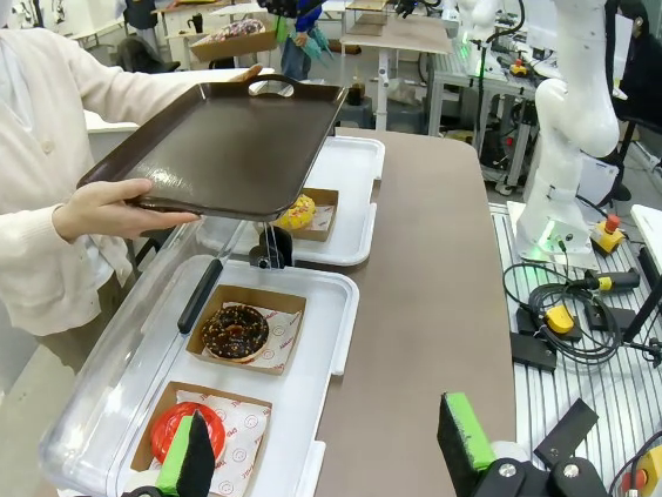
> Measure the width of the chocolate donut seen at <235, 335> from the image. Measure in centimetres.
9.3 cm
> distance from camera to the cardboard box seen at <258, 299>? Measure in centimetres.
64.1 cm
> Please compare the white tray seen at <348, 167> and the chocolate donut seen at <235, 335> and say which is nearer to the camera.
the chocolate donut
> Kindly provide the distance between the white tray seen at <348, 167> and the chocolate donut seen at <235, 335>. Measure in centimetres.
51.7 cm
